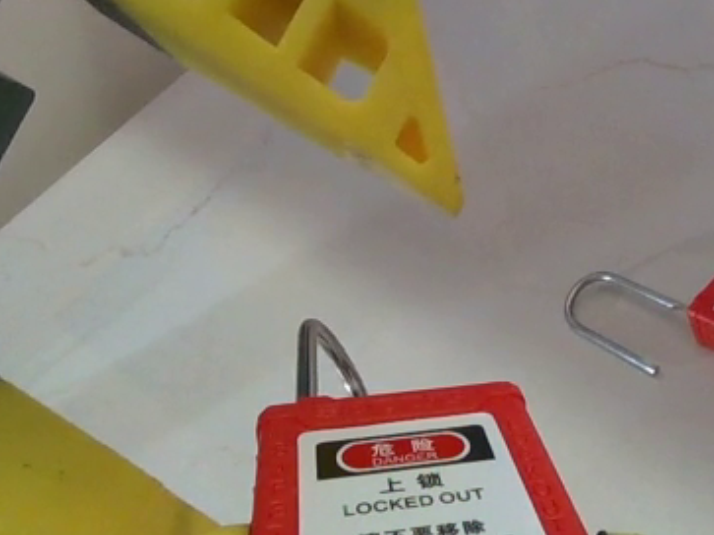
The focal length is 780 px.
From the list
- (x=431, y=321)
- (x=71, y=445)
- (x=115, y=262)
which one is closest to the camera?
(x=71, y=445)

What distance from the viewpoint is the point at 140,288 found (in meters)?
0.509

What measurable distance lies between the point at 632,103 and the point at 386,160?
33.7 centimetres

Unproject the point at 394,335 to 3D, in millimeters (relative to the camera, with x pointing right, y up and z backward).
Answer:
(19, -33, -374)

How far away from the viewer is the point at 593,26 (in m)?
0.470

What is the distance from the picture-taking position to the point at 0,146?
0.146m

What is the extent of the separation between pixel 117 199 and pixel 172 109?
0.356ft

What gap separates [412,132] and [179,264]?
16.20 inches

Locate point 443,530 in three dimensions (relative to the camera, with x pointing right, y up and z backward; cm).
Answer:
(1.0, -2.9, -8.3)

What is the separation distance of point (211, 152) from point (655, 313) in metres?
0.376

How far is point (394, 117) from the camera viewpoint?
0.109m

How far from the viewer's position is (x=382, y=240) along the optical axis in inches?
16.81

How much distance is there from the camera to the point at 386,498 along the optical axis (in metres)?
0.089

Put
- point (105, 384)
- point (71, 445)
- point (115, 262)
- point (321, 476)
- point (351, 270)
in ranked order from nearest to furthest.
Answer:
point (321, 476) < point (71, 445) < point (351, 270) < point (105, 384) < point (115, 262)

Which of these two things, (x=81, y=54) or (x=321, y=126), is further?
(x=81, y=54)

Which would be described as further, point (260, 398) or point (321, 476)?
point (260, 398)

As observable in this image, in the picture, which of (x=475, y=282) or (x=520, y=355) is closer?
(x=520, y=355)

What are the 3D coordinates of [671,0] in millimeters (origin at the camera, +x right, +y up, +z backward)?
(188, 159, -452)

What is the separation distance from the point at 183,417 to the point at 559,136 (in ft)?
0.817

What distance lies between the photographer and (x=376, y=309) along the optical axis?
0.391m

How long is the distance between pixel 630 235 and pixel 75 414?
32.1cm

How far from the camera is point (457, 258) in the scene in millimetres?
389

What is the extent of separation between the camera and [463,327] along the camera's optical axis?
357 mm
